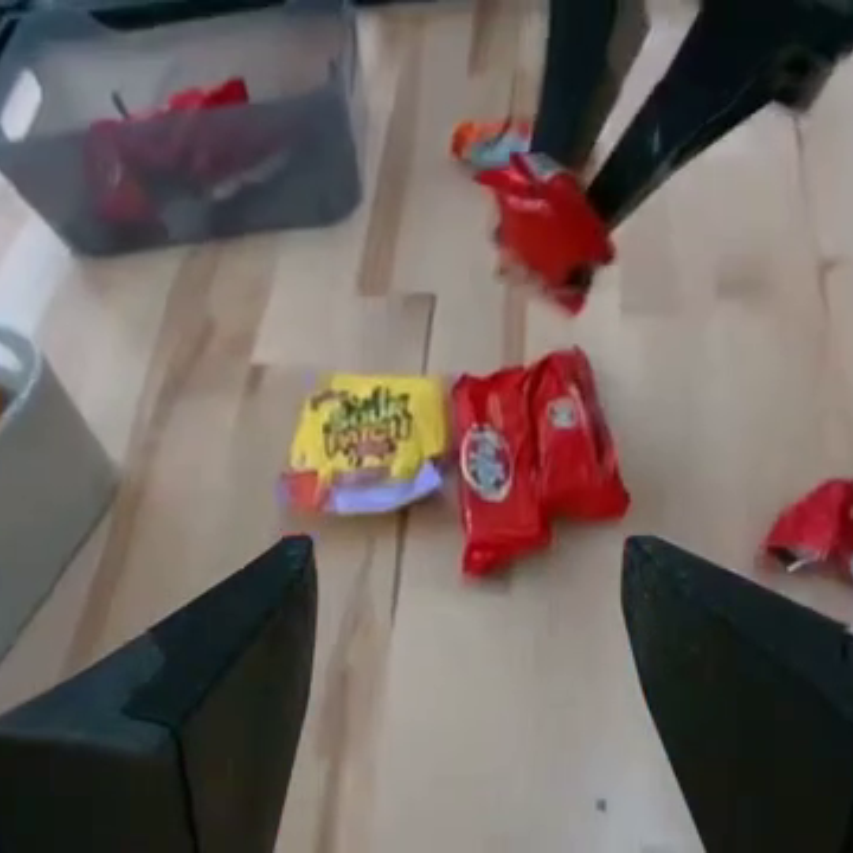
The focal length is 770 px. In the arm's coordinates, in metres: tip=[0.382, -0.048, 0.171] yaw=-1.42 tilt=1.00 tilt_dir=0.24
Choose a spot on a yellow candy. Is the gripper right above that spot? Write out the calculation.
Yellow candy: at (368, 446)
Spot straight below the gripper: (511, 811)
Gap right in the picture ≈ -0.047 m
Gap up in the picture ≈ 0.138 m
Picture right, in the arm's axes = (cos(yaw), sin(yaw)) = (cos(-1.42), sin(-1.42)) = (0.150, -0.989)
Picture up, in the arm's axes = (-sin(yaw), cos(yaw)) = (0.989, 0.150)
Move = gap right × picture right + gap up × picture up = -0.047 × (0.150, -0.989) + 0.138 × (0.989, 0.150) = (0.129, 0.067) m
Target = tip + move = (0.382, -0.048) + (0.129, 0.067) = (0.511, 0.019) m
Length of the move = √(0.129² + 0.067²) = 0.145 m
Lined up (within 0.02 m)? 0.145 ≥ 0.02, so no
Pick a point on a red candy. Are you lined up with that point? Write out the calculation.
Red candy: at (536, 458)
Spot straight below the gripper: (511, 811)
Gap right in the picture ≈ 0.021 m
Gap up in the picture ≈ 0.124 m
Picture right, in the arm's axes = (cos(yaw), sin(yaw)) = (cos(-1.42), sin(-1.42)) = (0.150, -0.989)
Picture up, in the arm's axes = (-sin(yaw), cos(yaw)) = (0.989, 0.150)
Move = gap right × picture right + gap up × picture up = 0.021 × (0.150, -0.989) + 0.124 × (0.989, 0.150) = (0.126, -0.002) m
Target = tip + move = (0.382, -0.048) + (0.126, -0.002) = (0.508, -0.050) m
Length of the move = √(0.126² + (-0.002)²) = 0.126 m
Lined up (within 0.02 m)? 0.126 ≥ 0.02, so no
